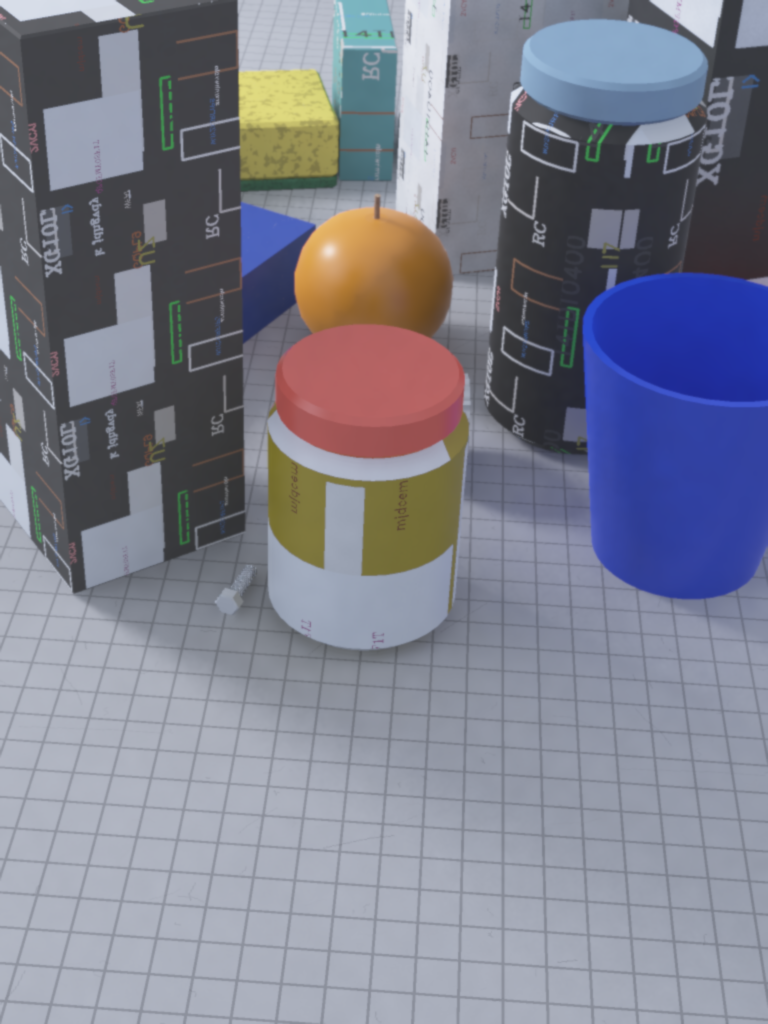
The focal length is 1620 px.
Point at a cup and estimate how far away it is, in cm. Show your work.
Position in the image: (674, 446)
Endpoints: (675, 273), (675, 598)
Size in pixels = 598 - 273 = 325 px
True size ≈ 11.5 cm
Distance = focal length * true size / size in pixels = 1620 * 11.5 / 325 = 57.3 cm
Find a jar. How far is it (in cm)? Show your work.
Position in the image: (586, 206)
Endpoints: (552, 450), (623, 21)
Size in pixels = sqrt((623 - 552)^2 + (450 - 21)^2) = 435 px
True size ≈ 16.2 cm
Distance = focal length * true size / size in pixels = 1620 * 16.2 / 435 = 60.3 cm
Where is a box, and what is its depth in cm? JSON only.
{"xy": [364, 88], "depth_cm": 80.5}
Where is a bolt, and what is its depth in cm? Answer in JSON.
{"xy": [235, 592], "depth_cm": 55.3}
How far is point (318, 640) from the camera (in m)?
0.537
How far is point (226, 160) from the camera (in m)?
0.502
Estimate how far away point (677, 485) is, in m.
0.535
